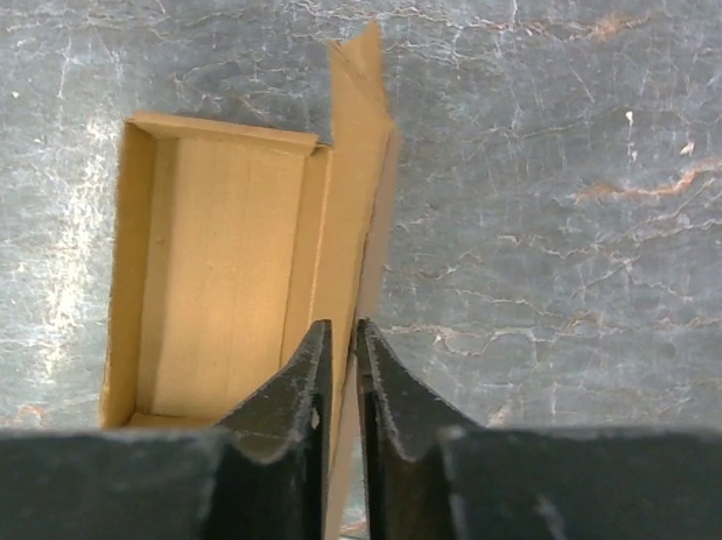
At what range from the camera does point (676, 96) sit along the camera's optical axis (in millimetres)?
343

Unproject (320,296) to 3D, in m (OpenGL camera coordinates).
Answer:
(-0.023, -0.015, -0.305)

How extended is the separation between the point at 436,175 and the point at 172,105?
159 mm

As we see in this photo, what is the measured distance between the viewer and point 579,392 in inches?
14.63

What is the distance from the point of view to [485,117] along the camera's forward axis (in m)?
0.326

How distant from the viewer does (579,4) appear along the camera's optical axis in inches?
12.70

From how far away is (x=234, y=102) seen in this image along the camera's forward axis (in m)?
0.303

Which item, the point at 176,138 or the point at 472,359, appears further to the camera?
the point at 472,359

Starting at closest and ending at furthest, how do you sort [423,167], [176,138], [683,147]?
[176,138] < [423,167] < [683,147]

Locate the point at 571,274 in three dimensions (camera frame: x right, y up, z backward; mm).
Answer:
(139, -3, -354)

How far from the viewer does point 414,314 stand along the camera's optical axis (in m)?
0.343

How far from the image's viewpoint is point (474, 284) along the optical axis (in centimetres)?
34.5

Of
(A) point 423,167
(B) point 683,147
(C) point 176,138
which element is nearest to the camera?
(C) point 176,138

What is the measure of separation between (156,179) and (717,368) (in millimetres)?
402

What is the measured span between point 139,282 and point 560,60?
0.932 feet

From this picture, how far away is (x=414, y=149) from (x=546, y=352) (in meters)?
0.164

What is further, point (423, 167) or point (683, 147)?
point (683, 147)

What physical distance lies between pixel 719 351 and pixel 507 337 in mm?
163

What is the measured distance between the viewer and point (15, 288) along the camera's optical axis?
303 mm

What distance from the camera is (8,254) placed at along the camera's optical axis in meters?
0.299

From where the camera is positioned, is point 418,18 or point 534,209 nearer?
point 418,18

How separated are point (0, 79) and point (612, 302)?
1.294ft

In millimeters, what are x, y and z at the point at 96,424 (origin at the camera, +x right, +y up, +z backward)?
(-164, -96, -325)
